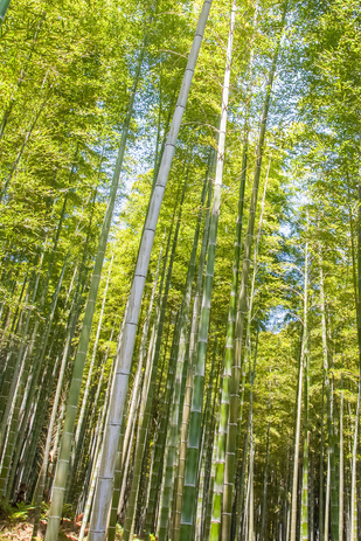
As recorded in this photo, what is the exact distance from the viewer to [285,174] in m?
7.06

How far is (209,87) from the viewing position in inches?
182

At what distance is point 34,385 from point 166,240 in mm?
4676

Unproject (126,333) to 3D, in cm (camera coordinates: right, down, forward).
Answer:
(-25, 29, 255)

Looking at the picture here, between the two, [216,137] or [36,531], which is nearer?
[216,137]

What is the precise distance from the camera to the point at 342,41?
14.3 feet

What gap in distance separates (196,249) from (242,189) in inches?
62.1

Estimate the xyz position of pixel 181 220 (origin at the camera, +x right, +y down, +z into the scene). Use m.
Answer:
(0.04, -0.67, 6.39)

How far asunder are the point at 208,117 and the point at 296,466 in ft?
17.9

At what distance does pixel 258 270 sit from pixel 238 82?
3.46 metres

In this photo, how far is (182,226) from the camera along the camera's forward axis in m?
6.99

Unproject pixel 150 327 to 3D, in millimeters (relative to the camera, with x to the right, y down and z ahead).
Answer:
(-350, 686, 6627)

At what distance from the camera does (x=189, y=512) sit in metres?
3.15

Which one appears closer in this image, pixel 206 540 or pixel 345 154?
pixel 345 154

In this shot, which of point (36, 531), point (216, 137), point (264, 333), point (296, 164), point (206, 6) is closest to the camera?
point (206, 6)

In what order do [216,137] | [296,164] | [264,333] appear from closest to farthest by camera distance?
[216,137]
[296,164]
[264,333]

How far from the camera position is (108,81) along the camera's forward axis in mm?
4659

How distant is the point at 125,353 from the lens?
2.57 meters

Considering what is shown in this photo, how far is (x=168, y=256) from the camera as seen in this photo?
20.4 ft

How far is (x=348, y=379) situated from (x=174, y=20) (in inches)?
278

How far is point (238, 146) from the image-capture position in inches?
217

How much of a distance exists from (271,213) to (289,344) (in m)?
4.48

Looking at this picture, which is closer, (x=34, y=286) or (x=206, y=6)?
(x=206, y=6)
